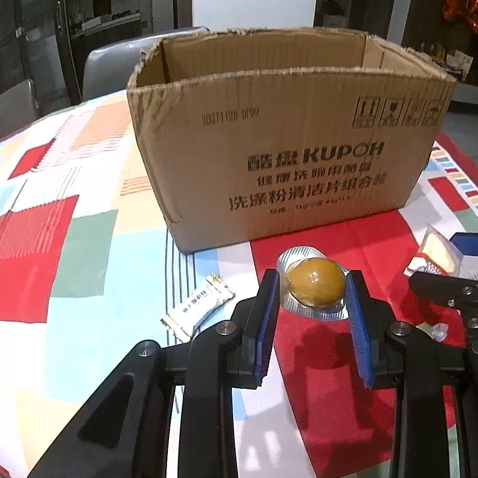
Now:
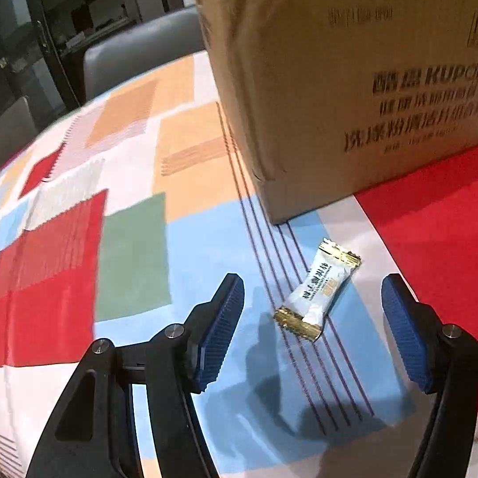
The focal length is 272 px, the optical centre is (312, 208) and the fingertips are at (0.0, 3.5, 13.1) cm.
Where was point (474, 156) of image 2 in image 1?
[379, 220]
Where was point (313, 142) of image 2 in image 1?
[203, 202]
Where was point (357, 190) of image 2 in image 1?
[253, 238]
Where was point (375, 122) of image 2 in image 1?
[255, 191]
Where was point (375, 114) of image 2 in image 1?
[254, 185]
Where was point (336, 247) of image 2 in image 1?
[218, 280]
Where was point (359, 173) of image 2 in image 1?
[249, 226]
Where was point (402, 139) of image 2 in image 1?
[288, 204]
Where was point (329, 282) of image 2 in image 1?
[203, 305]
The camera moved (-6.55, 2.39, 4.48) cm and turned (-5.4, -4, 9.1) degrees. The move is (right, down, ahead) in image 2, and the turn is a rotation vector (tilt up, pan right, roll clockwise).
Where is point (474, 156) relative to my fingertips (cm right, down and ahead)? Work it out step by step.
Match in image 1: (379, 220)
Lens distortion: too large to triangulate
Depth by eye ≈ 21.8 cm
Right of the camera ≈ 15.1 cm
Down from the camera ≈ -4.9 cm
From the fingertips = (right, down, depth) − fingertips = (15.1, -4.9, 21.8) − (0.0, 3.5, 13.1) = (15.1, -8.4, 8.7) cm
Would the fingertips close on that exact spot? no
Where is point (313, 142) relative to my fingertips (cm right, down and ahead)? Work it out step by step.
Match in image 1: (203, 202)
Lens distortion: too large to triangulate
Depth by eye ≈ 13.9 cm
Right of the camera = (x − centre x) × depth ÷ focal length = (313 − 312) × 13.9 ÷ 272 = 0.1 cm
Down from the camera = (y − centre y) × depth ÷ focal length = (142 − 208) × 13.9 ÷ 272 = -3.4 cm
From the fingertips = (right, down, depth) − fingertips = (0.1, -3.4, 13.9) − (0.0, 3.5, 13.1) = (0.1, -6.9, 0.8) cm
Would the fingertips close on that exact spot? no
